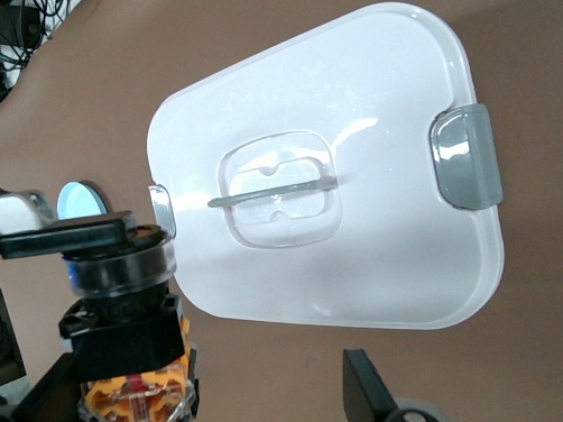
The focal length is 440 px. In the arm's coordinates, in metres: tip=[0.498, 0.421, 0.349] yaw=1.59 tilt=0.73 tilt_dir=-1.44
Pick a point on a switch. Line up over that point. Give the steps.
Switch: pixel (131, 360)
Where the gripper would land: (408, 241)
Error right in the image ≈ -0.014 m
Error up in the image ≈ 0.006 m (measured parallel to the ground, though from here the point appears below the landing spot)
Image right, in the arm's axes = (cos(yaw), sin(yaw)) = (cos(1.59), sin(1.59)) = (-0.019, 1.000)
Image up, in the arm's axes = (-sin(yaw), cos(yaw)) = (-1.000, -0.019)
Move = error right · image right + error up · image up = -0.014 · (-0.019, 1.000) + 0.006 · (-1.000, -0.019) = (-0.006, -0.014) m
Target = tip + move = (0.498, 0.421) + (-0.006, -0.014) = (0.492, 0.407) m
Distance to move = √((-0.006)² + (-0.014)²) = 0.015 m
Lined up before moving (within 0.02 m)? 0.015 < 0.02, so yes
